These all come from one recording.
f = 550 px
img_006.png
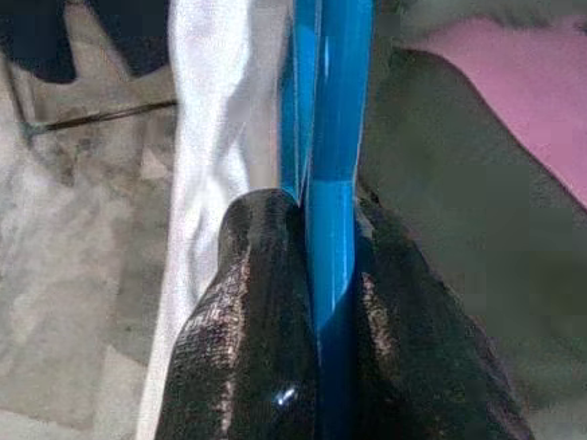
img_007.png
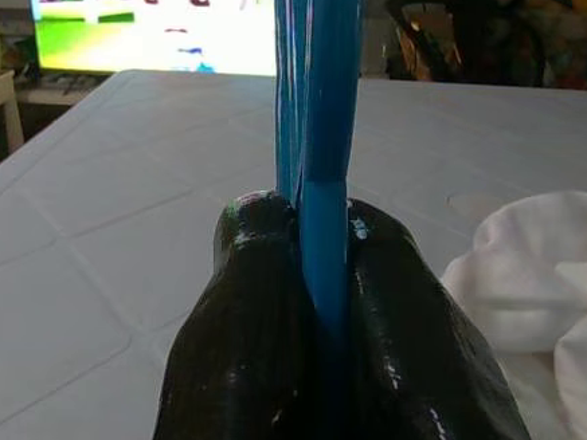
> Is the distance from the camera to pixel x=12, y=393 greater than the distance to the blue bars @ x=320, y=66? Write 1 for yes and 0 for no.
1
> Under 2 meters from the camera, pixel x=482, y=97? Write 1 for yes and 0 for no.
1
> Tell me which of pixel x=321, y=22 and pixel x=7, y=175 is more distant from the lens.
Pixel x=7, y=175.
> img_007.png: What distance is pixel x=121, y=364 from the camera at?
0.265 meters.
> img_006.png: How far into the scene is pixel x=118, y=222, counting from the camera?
1.109 meters.
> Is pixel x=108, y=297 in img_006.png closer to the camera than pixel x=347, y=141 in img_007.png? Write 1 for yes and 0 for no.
0
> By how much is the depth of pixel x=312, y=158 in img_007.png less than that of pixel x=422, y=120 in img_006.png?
0.805 meters.
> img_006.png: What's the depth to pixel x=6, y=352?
0.898 meters.
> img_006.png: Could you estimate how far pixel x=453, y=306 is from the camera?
0.067 meters.
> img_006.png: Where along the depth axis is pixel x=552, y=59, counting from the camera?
0.824 meters.
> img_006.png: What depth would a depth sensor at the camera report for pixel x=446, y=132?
0.851 meters.
